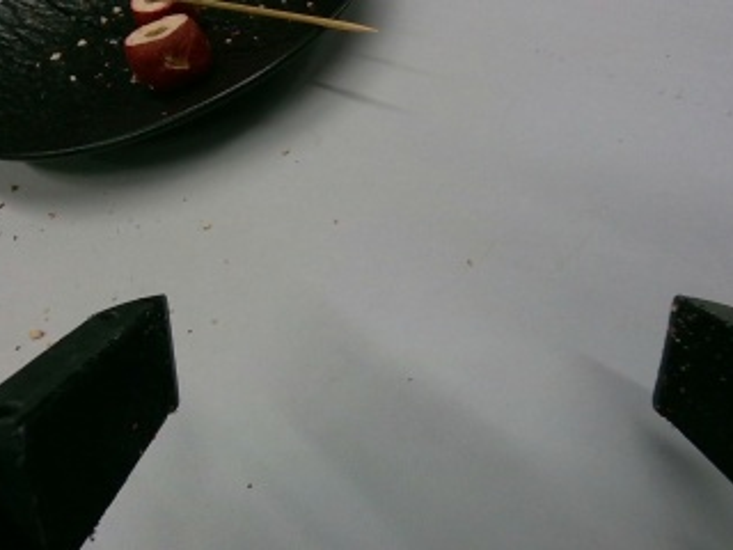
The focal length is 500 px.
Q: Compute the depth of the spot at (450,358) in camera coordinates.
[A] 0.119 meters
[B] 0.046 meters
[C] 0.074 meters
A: [A] 0.119 meters
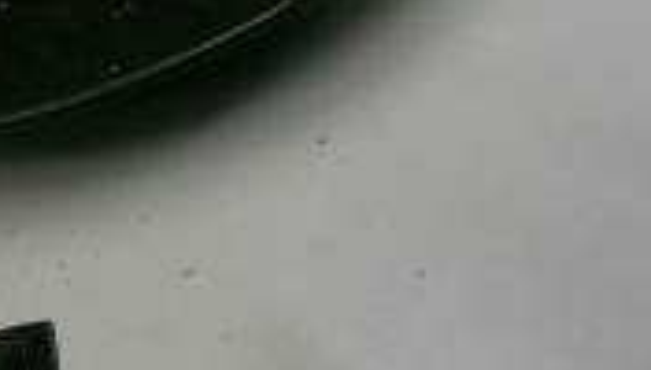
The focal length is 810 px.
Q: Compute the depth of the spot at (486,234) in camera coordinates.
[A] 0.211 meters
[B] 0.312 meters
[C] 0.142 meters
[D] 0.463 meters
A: [C] 0.142 meters
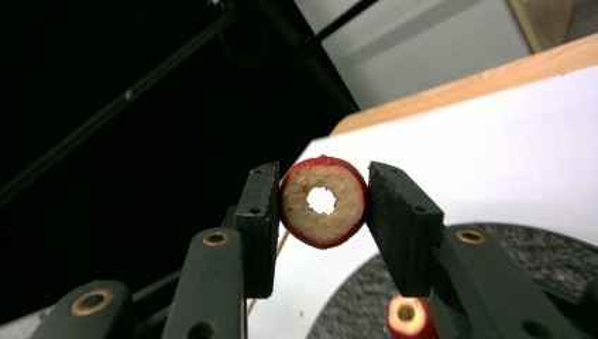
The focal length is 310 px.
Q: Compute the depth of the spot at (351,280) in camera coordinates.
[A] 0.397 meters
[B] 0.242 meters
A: [B] 0.242 meters
